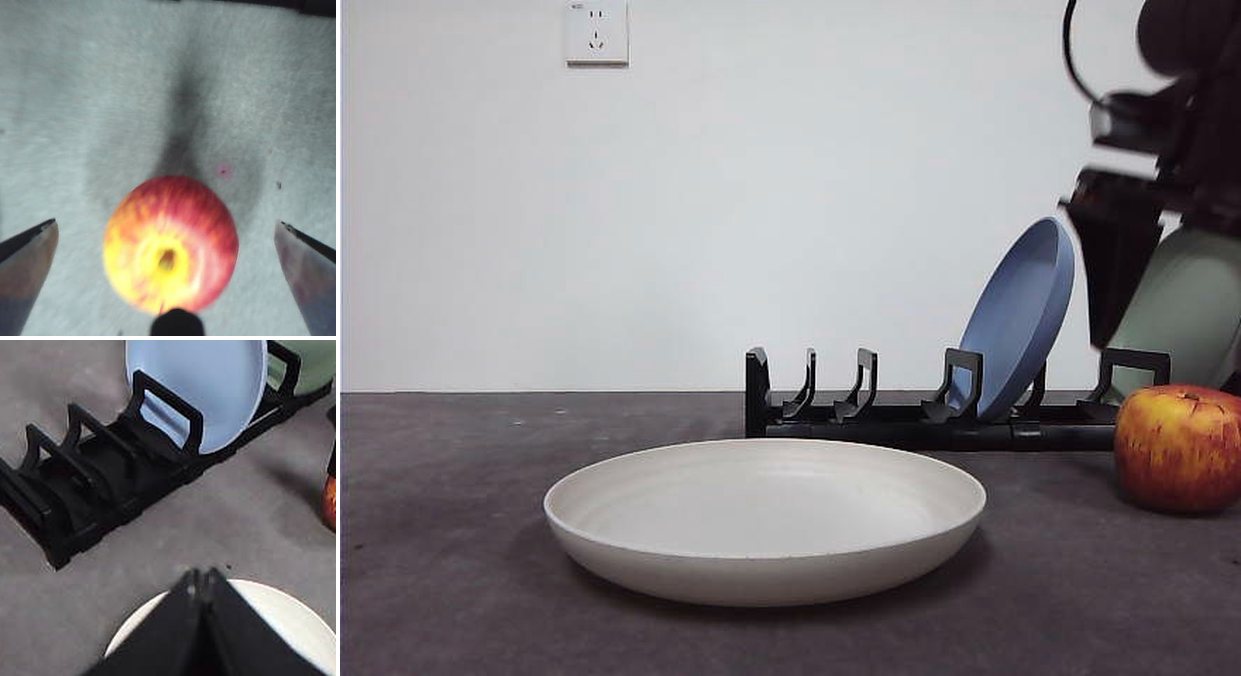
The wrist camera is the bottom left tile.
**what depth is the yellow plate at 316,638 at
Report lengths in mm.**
That's 565 mm.

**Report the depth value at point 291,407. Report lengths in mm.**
754 mm.

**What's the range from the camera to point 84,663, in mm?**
Looks like 562 mm.

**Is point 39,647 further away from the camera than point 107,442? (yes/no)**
no

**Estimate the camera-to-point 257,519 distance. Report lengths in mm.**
Roughly 663 mm.

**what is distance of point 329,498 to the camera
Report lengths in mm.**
It's 627 mm away.

